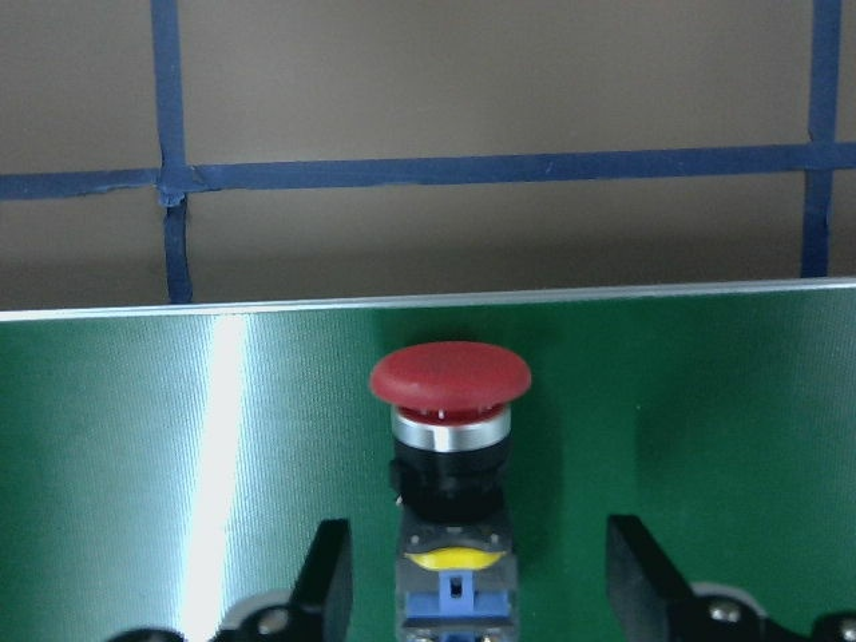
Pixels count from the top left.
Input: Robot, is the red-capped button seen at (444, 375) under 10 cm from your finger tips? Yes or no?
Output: yes
